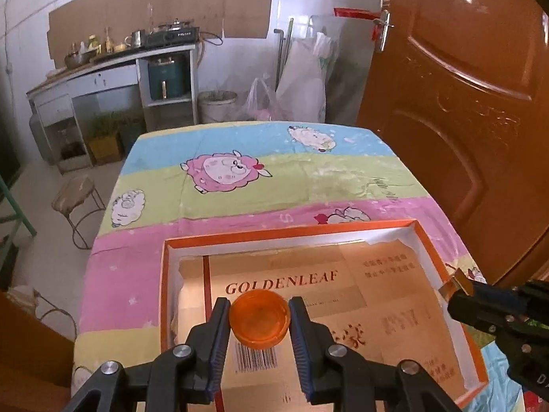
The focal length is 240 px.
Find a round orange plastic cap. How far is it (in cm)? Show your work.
Position in the image: (259, 323)
Edges: (259, 289), (259, 349)
Span in pixels = 349 - 289 = 60 px
True span ≈ 3.0 cm
Distance from the camera = focal length * true span / span in pixels = 240 * 3.0 / 60 = 12.0 cm
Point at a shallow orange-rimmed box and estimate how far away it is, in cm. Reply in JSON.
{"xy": [428, 248], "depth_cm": 25.0}
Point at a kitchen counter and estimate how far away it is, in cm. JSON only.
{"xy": [112, 67], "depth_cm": 94.5}
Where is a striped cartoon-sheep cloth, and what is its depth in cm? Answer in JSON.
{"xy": [263, 170], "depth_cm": 35.9}
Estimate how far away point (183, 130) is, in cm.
44.4
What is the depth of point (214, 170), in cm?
35.5
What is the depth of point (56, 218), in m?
1.127
